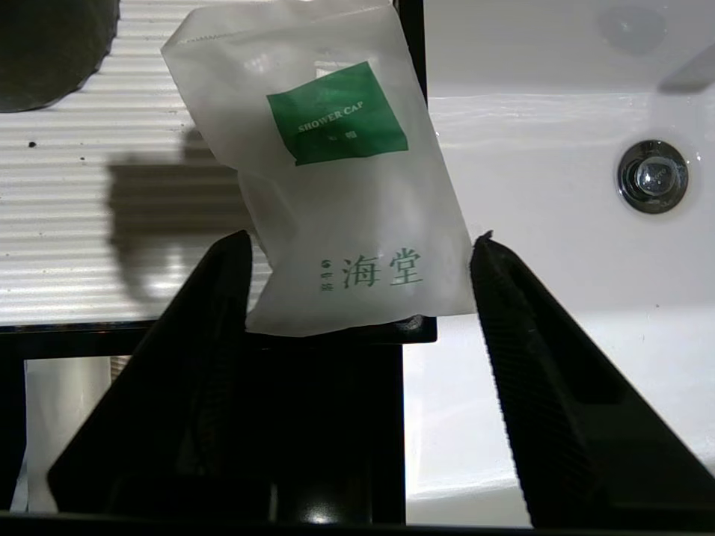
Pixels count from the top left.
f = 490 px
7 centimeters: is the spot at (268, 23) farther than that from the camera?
yes
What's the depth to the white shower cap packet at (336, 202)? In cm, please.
12.6 centimeters
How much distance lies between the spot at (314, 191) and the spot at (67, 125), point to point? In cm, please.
7.0 centimeters
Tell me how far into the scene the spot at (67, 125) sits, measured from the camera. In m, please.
0.126 meters
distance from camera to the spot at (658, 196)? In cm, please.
39.3 centimeters
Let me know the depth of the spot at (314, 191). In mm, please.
126 millimeters
